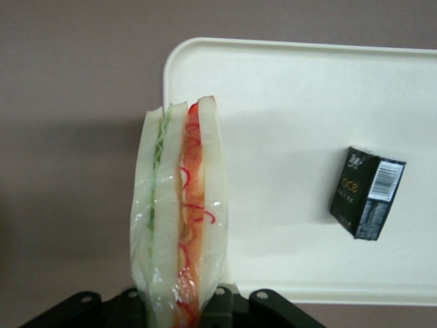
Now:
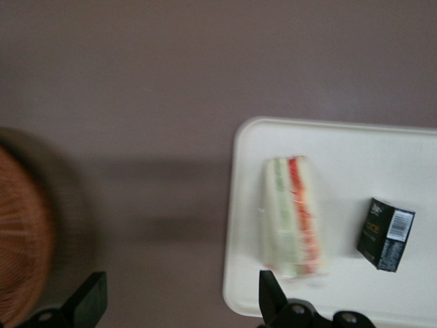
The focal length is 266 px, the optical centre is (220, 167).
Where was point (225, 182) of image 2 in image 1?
hidden
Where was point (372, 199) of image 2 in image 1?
[350, 149]
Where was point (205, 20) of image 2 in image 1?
out of view
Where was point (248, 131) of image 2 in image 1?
[181, 59]
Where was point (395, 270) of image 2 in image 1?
[376, 238]
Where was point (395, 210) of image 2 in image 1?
[380, 160]
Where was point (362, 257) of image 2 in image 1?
[336, 222]
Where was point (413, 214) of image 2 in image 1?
[403, 164]
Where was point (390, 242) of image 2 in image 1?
[372, 204]
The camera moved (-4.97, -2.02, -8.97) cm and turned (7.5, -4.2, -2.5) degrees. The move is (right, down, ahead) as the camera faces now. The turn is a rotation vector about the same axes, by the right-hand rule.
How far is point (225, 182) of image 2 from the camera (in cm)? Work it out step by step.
Match in image 1: hidden, so can't triangulate
Depth: about 35.4 cm
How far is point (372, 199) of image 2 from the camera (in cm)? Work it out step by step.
Match in image 1: (350, 149)
Lens distortion: small
Without the rotation = (350, 149) rotated by (-7.5, 4.2, 2.5) degrees = (375, 190)
Shift in y = 190 - 199 = -9 px, too small to triangulate
Depth: about 33.6 cm
